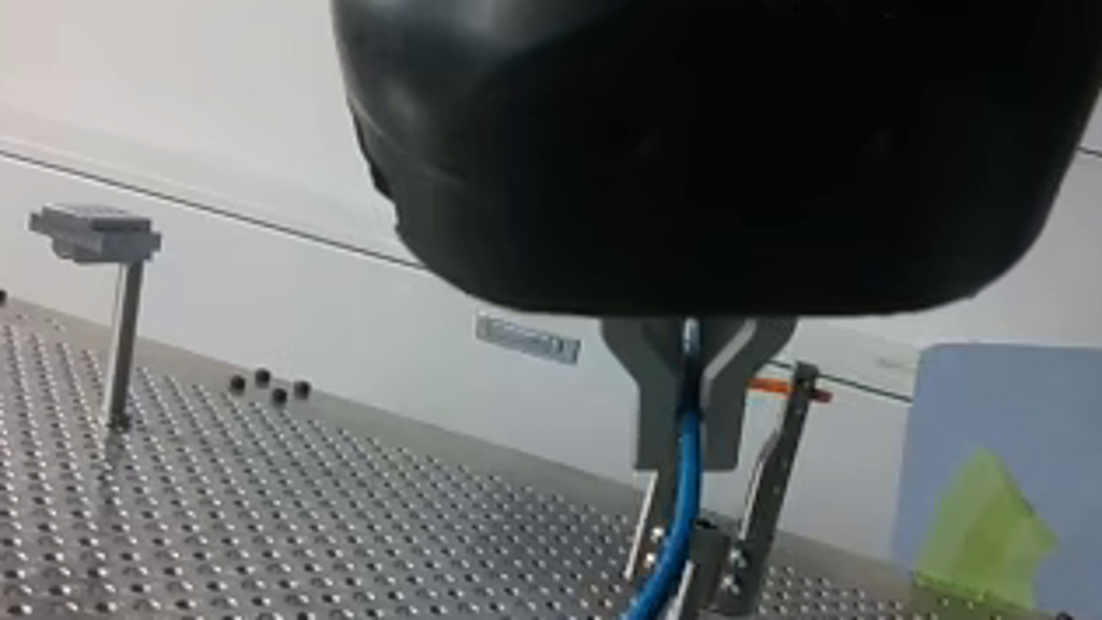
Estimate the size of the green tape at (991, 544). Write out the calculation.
Actual size ≈ 7.3 cm
Edges: (973, 590), (1011, 477)
Apparent size = √((1011 − 973)² + (590 − 477)²) = 119 px
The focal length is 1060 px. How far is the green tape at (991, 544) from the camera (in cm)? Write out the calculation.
Depth = focal length × actual size ÷ apparent size = 1060 × 7.3 ÷ 119 = 65.0 cm
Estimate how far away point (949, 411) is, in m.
0.987
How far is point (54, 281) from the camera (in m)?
1.297
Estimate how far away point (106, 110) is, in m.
1.456
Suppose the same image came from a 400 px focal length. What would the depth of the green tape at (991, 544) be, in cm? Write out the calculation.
Depth = focal length × actual size ÷ apparent size = 400 × 7.3 ÷ 119 = 24.5 cm
